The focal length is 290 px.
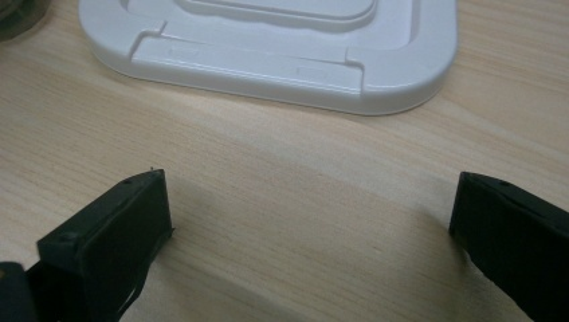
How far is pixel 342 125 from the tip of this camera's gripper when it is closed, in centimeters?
2.6

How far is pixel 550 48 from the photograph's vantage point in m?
0.136

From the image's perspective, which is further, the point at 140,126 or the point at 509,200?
the point at 140,126

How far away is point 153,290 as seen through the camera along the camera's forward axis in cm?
8.9

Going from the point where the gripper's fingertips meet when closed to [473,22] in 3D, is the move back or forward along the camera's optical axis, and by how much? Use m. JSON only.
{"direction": "forward", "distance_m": 0.031}

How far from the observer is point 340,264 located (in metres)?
0.093

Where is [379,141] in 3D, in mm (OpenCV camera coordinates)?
(37, -7, 113)

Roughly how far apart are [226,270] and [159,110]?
0.070 m

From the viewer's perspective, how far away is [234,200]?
102 millimetres

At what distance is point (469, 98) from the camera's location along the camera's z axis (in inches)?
4.84

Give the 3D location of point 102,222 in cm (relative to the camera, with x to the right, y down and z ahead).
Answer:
(-3.6, 1.2, 5.8)

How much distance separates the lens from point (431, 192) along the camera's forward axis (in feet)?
0.341

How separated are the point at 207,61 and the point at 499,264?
11.5cm

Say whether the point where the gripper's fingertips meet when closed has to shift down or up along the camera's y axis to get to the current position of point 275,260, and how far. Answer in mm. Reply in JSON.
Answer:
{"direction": "down", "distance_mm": 26}

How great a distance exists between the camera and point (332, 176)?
107 millimetres

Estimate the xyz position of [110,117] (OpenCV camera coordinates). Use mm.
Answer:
(-70, -18, 118)

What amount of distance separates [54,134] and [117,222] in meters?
0.081

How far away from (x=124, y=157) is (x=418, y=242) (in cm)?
10.9

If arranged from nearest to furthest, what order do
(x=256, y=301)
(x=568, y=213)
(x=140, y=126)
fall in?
1. (x=568, y=213)
2. (x=256, y=301)
3. (x=140, y=126)

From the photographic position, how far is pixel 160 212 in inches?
3.03

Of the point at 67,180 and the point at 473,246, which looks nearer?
the point at 473,246

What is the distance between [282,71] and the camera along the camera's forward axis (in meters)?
0.115

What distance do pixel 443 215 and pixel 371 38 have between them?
8.1cm

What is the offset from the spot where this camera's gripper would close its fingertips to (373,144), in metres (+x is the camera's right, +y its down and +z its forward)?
(0.026, -0.013, 0.000)

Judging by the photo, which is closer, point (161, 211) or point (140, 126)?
point (161, 211)

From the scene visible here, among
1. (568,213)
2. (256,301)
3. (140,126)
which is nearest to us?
(568,213)
